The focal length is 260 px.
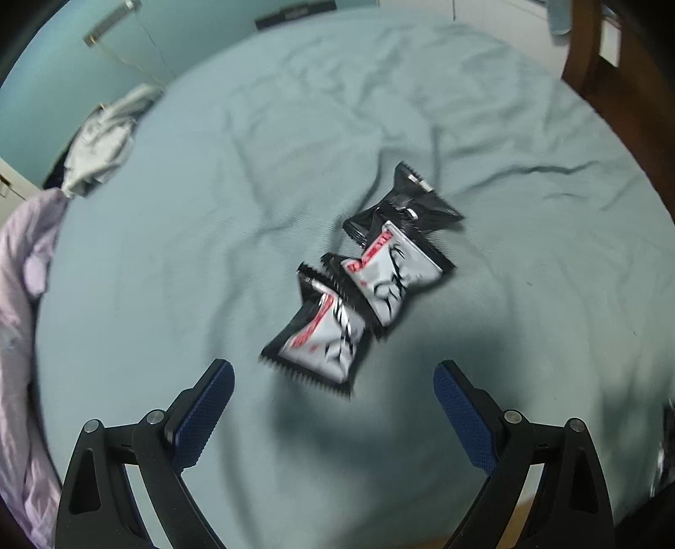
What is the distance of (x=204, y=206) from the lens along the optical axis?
0.701 ft

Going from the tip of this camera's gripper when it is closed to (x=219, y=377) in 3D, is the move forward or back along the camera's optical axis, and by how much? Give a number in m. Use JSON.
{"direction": "back", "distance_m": 0.031}

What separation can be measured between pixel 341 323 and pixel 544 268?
155 mm

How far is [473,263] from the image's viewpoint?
157mm

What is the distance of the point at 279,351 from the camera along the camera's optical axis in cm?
12.9

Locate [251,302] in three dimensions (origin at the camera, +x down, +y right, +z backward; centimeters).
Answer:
(1.0, -5.8, -17.5)

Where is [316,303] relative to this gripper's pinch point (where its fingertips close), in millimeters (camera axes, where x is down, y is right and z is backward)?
(-26, -10, -11)

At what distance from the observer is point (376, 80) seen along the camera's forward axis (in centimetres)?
23.1

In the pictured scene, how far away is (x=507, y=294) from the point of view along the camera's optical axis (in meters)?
0.147

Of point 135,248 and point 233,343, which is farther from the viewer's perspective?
point 135,248

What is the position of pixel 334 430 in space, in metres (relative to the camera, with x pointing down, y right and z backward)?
(0.088, 0.000, -0.144)

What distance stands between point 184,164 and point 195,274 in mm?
158

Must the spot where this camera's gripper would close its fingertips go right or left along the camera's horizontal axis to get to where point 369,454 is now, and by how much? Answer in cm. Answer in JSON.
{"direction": "right", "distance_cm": 2.1}

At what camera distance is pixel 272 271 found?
0.588 ft

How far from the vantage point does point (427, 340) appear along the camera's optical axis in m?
0.150

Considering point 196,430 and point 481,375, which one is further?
point 481,375

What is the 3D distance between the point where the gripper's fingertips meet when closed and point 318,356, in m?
0.010

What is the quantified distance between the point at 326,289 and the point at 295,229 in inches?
2.68

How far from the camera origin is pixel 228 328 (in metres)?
0.172

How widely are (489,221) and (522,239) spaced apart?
1.16 inches

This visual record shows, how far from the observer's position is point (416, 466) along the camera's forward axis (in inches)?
5.05

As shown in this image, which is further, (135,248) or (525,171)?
(135,248)

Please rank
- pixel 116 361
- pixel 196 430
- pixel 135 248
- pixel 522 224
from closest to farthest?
1. pixel 196 430
2. pixel 522 224
3. pixel 116 361
4. pixel 135 248

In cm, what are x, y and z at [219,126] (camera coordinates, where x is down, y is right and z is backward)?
(-20.3, -14.5, -25.7)

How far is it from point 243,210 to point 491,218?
196 millimetres

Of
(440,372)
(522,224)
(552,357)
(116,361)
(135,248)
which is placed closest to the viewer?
(440,372)

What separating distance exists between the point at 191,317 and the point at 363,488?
17.4 cm
